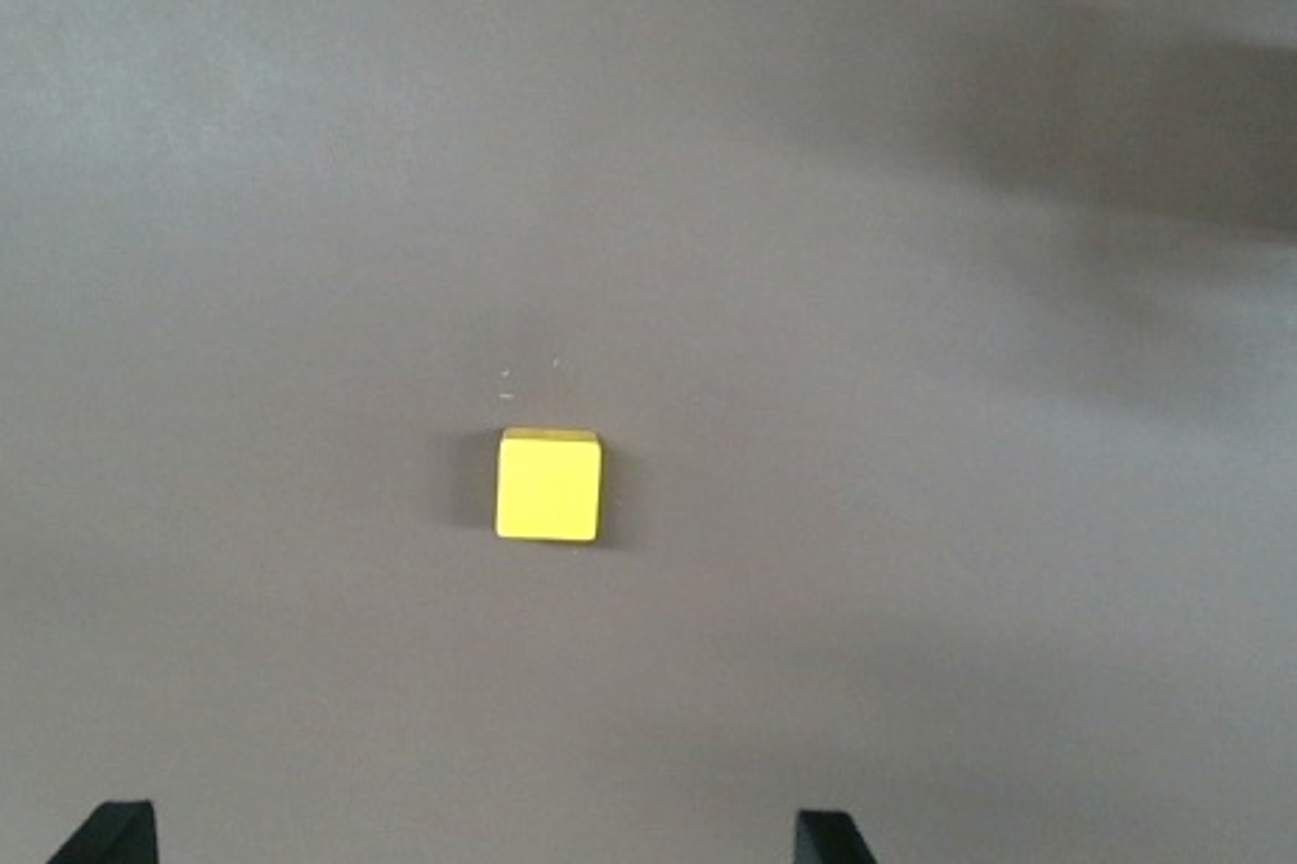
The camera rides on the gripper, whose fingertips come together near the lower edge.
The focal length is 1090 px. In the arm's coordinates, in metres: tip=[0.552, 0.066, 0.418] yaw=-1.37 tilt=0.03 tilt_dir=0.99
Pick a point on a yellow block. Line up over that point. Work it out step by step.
Yellow block: at (546, 493)
Spot straight below the gripper: (542, 490)
Gap right in the image ≈ 0.002 m
Gap up in the image ≈ -0.001 m
Image right, in the arm's axes = (cos(yaw), sin(yaw)) = (cos(-1.37), sin(-1.37)) = (0.199, -0.980)
Image up, in the arm's axes = (-sin(yaw), cos(yaw)) = (0.980, 0.199)
Move = gap right × image right + gap up × image up = 0.002 × (0.199, -0.980) + (-0.001) × (0.980, 0.199) = (-0.001, -0.002) m
New position = tip + move = (0.552, 0.066) + (-0.001, -0.002) = (0.551, 0.064) m
Distance to move = √((-0.001)² + (-0.002)²) = 0.002 m
Already lined up (within 0.02 m)? 0.002 < 0.02, so yes
